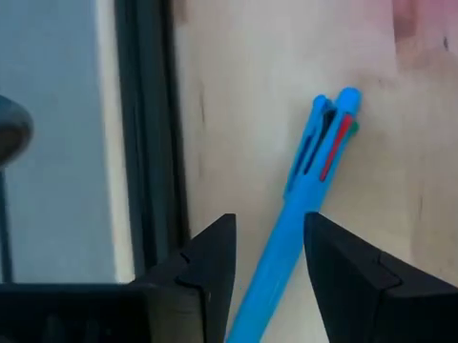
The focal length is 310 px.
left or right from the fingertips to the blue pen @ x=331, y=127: Right
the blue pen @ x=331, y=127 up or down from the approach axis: Up
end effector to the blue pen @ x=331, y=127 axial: 2 centimetres
